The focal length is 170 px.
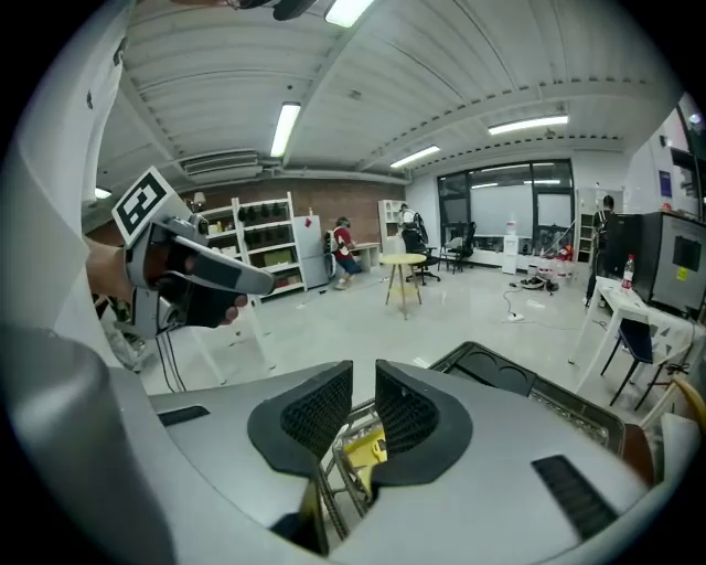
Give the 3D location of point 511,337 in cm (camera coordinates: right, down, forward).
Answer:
(151.0, 56.3, 127.1)

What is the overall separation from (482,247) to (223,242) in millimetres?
5948

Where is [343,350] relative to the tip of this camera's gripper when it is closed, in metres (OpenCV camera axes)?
(-0.151, 0.624, 1.436)

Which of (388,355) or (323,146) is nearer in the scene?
(388,355)

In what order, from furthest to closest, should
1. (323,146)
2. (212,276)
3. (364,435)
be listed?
1. (323,146)
2. (364,435)
3. (212,276)

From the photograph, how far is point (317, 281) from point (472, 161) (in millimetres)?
4860

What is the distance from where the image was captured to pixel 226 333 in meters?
1.87

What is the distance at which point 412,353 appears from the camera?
139.5 cm

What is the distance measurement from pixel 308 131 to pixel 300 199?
157.4cm

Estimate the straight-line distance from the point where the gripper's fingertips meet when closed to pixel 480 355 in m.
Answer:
0.46

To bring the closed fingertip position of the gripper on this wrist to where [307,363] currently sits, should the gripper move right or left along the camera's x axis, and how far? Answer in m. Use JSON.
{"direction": "left", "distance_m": 0.476}

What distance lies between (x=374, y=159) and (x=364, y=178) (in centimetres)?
65.0

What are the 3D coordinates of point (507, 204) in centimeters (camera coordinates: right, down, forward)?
(347.8, -179.0, 293.0)

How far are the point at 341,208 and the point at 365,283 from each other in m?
2.12

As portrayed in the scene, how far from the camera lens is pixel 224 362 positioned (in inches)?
53.16

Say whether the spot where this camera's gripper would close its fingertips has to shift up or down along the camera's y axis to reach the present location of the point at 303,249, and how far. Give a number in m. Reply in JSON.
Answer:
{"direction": "up", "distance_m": 0.674}

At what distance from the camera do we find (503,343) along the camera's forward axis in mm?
1227

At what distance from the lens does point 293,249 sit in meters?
3.21

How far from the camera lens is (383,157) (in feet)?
10.37

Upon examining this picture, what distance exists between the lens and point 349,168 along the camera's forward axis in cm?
391.6

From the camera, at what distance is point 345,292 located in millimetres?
3000

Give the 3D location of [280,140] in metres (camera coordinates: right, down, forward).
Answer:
(-1.103, -1.955, 1.782)

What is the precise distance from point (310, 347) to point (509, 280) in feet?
11.66

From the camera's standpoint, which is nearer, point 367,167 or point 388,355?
point 388,355

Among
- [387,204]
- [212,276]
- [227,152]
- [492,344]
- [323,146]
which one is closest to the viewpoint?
[212,276]

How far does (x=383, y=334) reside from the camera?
1.71 metres

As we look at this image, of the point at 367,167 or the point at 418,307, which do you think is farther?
the point at 367,167
